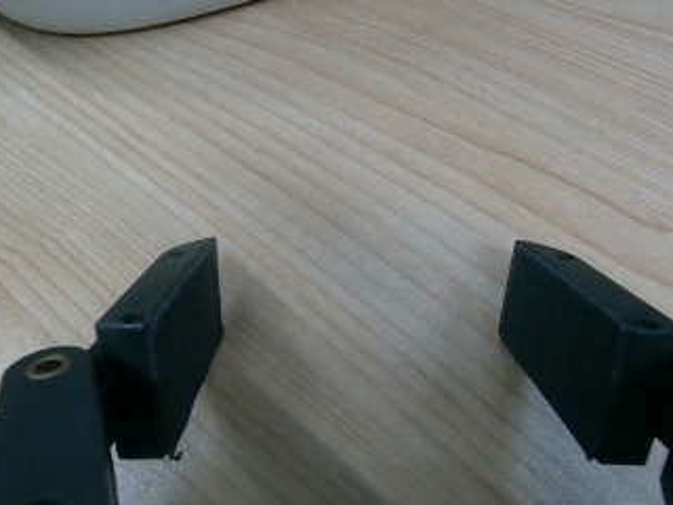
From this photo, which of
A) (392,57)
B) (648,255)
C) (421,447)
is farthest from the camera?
(392,57)

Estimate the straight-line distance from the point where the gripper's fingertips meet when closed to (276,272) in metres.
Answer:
0.019

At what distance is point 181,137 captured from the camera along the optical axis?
0.133 m

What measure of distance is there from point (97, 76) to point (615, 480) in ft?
0.574

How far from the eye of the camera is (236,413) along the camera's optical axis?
0.096 m

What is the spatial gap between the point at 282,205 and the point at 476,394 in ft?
0.218

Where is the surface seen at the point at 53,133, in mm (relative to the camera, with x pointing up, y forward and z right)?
(36, 132, -85)

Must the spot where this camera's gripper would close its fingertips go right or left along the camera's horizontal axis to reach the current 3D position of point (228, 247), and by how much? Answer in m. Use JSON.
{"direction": "left", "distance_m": 0.032}

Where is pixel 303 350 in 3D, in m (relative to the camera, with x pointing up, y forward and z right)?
(-0.022, 0.104, -0.007)

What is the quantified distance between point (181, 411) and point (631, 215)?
0.122 m

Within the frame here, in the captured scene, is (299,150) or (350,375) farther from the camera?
(299,150)

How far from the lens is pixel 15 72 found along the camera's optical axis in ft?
0.474

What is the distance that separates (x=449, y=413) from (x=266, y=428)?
39mm

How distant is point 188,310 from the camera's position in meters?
0.073

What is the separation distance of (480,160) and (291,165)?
0.054 meters

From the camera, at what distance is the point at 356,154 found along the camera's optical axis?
13.2 cm

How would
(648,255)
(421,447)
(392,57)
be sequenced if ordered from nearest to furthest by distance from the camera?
1. (421,447)
2. (648,255)
3. (392,57)

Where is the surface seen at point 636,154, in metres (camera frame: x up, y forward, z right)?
(0.028, 0.136, 0.087)

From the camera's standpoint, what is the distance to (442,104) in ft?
0.470

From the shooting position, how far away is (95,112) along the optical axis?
0.449 ft

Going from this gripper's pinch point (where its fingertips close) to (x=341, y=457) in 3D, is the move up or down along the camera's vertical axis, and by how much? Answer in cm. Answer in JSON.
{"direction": "down", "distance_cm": 3.5}

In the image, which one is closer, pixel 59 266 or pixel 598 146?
pixel 59 266

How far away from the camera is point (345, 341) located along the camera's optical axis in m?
0.105

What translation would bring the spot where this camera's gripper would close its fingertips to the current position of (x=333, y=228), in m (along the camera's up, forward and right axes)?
(0.013, 0.007, -0.005)

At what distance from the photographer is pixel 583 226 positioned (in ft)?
0.403

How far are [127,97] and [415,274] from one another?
0.104m

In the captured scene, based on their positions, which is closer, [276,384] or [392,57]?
[276,384]
